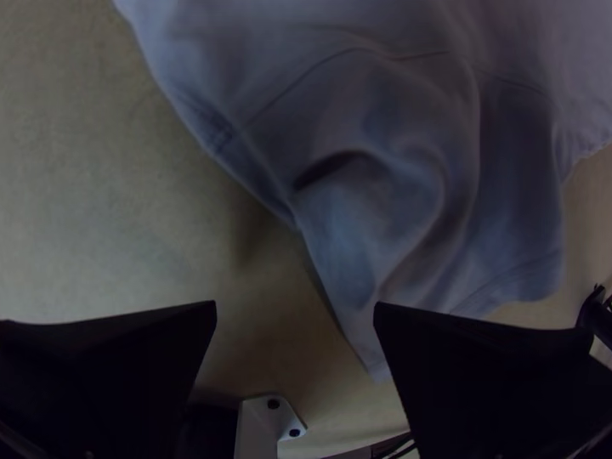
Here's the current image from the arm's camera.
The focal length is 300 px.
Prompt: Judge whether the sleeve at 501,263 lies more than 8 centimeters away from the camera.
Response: Yes

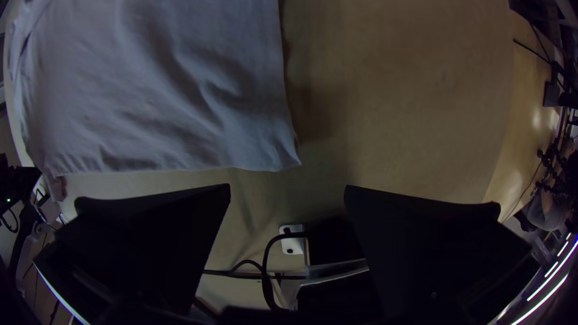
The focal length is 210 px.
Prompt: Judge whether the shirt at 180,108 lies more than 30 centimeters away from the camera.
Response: No

